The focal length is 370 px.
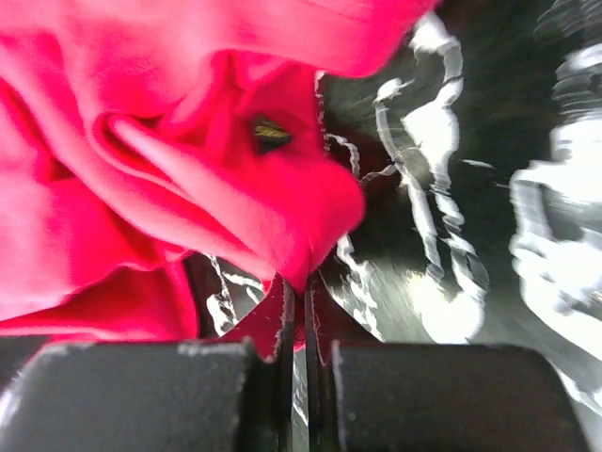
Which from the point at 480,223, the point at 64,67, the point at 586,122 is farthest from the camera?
the point at 64,67

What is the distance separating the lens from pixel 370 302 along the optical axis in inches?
6.35

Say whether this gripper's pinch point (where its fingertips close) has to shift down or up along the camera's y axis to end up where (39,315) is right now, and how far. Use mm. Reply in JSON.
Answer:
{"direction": "down", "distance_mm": 20}

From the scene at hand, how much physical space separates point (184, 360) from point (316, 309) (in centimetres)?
7.0

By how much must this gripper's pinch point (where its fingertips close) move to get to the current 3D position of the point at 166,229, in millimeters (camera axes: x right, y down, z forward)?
(-55, -20, 1)

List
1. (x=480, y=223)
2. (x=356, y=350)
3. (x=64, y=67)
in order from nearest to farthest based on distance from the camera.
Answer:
(x=356, y=350) < (x=480, y=223) < (x=64, y=67)

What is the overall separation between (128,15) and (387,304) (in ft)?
0.49

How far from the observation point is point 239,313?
0.21m

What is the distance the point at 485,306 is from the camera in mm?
135

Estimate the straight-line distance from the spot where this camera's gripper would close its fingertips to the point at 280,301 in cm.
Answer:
4.3

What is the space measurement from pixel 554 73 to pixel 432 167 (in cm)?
4.3

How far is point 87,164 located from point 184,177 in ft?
0.16

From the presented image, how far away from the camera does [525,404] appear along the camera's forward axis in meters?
0.03

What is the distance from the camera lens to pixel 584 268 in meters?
0.12

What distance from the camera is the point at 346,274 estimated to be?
0.16 metres

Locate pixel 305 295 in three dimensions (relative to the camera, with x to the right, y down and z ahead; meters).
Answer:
(0.000, 0.020, 0.116)

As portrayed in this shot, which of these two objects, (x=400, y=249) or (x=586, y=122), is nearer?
(x=586, y=122)

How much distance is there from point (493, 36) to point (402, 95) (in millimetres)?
31

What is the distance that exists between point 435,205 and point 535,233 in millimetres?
33

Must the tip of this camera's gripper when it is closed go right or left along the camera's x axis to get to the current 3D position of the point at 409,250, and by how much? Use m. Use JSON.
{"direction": "right", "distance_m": 0.043}

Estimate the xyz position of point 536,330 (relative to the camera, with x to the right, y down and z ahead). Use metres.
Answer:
(0.082, 0.036, 0.129)

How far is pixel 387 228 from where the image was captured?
0.14 meters

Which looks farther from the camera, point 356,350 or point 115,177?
point 115,177

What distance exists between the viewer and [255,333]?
84mm

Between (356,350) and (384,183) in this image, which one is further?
(384,183)

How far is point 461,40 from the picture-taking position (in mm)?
111

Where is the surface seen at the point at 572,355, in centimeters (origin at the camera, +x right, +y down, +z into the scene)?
(9.3, 4.3, 12.6)
